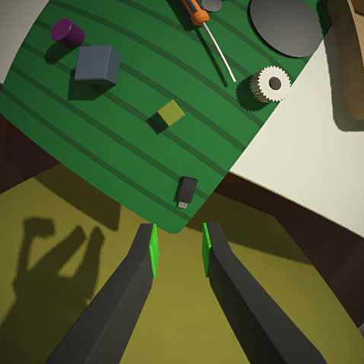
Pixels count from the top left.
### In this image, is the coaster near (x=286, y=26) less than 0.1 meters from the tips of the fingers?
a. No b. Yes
a.

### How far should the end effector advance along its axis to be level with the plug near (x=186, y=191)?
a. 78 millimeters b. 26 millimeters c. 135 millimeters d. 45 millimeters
a.

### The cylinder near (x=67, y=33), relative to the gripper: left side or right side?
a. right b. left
b.

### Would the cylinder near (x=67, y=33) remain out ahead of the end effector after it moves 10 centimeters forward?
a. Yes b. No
b.

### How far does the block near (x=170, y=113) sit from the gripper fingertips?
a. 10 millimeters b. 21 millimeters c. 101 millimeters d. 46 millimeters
c.

